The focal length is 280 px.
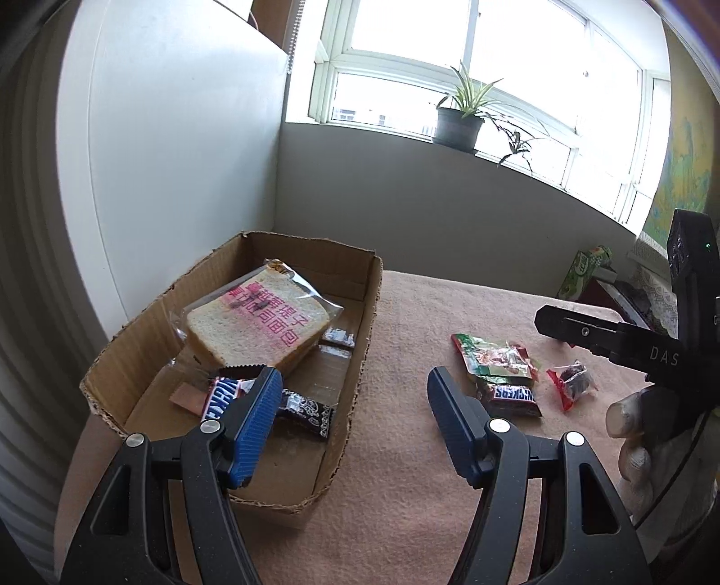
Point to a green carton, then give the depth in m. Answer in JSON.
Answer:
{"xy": [584, 270], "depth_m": 0.774}

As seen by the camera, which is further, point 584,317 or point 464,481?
point 464,481

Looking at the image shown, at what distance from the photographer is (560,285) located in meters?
0.90

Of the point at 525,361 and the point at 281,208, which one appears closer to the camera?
the point at 525,361

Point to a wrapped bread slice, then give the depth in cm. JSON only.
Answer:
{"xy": [261, 323], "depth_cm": 19.6}

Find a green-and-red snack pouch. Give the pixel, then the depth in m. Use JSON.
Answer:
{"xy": [494, 359], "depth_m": 0.248}

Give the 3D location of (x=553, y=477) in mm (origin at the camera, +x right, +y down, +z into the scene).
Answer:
(59, 53, 53)

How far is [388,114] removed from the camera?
4.055 ft

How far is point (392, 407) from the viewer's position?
0.691 ft

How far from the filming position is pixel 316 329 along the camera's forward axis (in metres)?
0.21

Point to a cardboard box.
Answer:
(360,341)

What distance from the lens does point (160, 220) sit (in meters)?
0.25

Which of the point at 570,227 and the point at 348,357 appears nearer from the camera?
the point at 348,357

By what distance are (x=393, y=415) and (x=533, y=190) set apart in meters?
0.86

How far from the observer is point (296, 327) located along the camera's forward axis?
7.93 inches

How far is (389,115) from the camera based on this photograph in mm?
1241

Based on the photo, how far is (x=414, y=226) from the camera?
0.79m

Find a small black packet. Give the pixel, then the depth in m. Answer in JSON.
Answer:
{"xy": [306, 408], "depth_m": 0.179}

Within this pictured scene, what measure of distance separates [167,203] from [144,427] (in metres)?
0.24

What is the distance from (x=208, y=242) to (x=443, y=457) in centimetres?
42.1

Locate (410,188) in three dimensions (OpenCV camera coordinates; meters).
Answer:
(0.157, -0.310, 0.727)

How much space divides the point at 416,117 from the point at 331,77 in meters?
0.50
